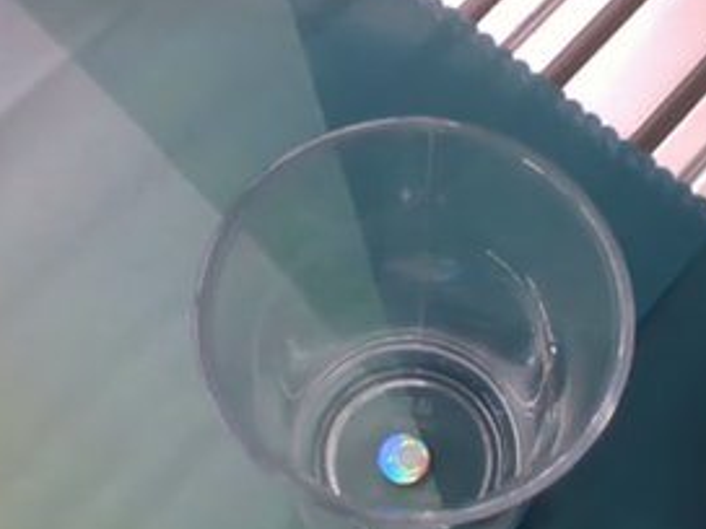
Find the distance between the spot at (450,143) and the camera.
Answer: The estimated depth of the spot at (450,143) from the camera is 26.7 cm.
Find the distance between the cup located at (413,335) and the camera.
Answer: The estimated depth of the cup located at (413,335) from the camera is 35.8 cm.
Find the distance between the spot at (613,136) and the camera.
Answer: The estimated depth of the spot at (613,136) from the camera is 40.0 cm.
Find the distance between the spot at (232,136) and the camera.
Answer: The estimated depth of the spot at (232,136) from the camera is 40.7 cm.
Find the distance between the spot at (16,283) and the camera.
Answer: The estimated depth of the spot at (16,283) from the camera is 38.8 cm.
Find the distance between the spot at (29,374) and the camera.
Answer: The estimated depth of the spot at (29,374) from the camera is 37.5 cm.
